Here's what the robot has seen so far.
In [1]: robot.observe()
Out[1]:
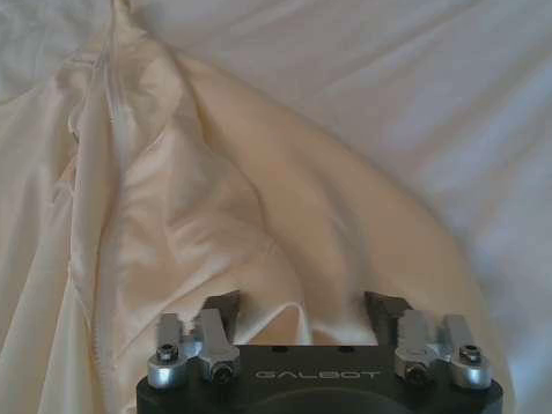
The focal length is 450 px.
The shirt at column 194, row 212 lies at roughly 27.1 centimetres from the camera.
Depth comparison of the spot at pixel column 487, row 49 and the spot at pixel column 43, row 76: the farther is the spot at pixel column 43, row 76.
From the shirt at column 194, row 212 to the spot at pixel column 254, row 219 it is 3.5 centimetres.
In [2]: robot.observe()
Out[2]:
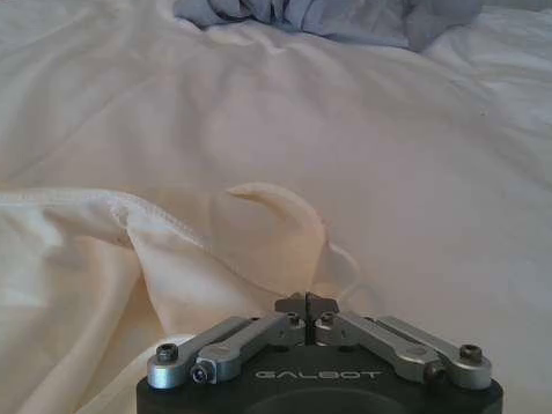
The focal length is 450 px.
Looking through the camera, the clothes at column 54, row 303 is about 19.7 centimetres away.
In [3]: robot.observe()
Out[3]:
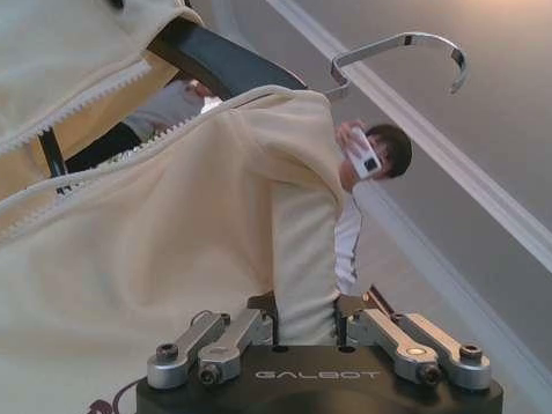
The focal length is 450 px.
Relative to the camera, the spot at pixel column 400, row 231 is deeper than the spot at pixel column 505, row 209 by 103.0 centimetres.
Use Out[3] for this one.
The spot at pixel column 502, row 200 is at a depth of 221.5 centimetres.
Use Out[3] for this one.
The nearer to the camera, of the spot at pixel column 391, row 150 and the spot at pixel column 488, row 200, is the spot at pixel column 391, row 150.
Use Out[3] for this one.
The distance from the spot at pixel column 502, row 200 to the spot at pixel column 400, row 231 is 107.0 centimetres.
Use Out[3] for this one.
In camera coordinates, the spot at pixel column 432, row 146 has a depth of 243.3 centimetres.
